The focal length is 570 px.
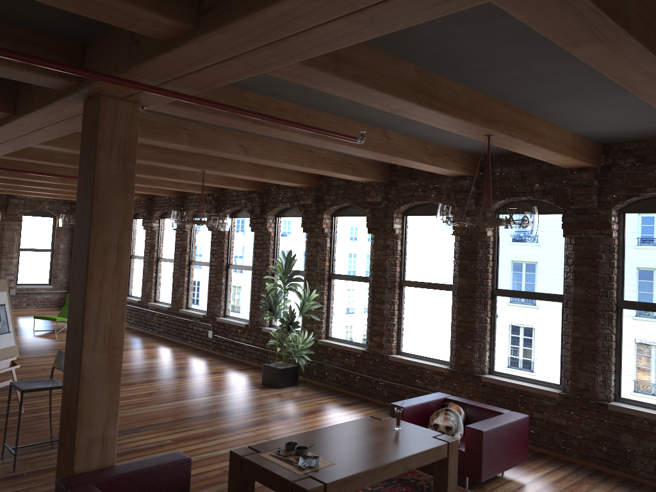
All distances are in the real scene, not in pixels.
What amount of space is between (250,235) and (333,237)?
89.8 inches

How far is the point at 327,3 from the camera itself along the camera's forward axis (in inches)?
88.0

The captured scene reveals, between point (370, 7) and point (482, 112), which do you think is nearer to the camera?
point (370, 7)

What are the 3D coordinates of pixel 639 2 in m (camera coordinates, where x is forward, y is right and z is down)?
(2.58, 1.42, -0.99)

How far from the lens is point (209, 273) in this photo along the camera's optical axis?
11.5 metres

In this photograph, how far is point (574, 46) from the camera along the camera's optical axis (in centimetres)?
266

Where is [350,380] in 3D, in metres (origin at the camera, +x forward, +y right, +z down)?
(8.47, 0.33, 2.39)

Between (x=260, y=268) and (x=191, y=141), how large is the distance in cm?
464

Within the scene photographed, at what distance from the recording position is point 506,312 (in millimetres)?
6919

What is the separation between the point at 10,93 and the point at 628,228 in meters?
6.09

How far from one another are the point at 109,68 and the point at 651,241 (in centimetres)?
536

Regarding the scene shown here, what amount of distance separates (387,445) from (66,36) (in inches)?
151

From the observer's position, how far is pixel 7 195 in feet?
51.3

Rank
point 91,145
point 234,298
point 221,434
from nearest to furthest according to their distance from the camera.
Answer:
point 91,145 → point 221,434 → point 234,298

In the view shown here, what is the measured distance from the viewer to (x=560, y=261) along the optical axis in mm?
6508

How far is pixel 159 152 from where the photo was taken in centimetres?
728

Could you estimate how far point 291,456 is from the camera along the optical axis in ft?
14.0

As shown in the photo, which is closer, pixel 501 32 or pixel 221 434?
pixel 501 32

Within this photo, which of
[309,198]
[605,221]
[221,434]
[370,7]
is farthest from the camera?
[309,198]

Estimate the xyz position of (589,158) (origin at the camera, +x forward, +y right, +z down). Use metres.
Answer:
(5.81, 2.67, -0.63)

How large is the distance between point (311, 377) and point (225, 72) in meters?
6.80

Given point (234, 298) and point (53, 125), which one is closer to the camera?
point (53, 125)

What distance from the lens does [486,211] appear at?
4.26m
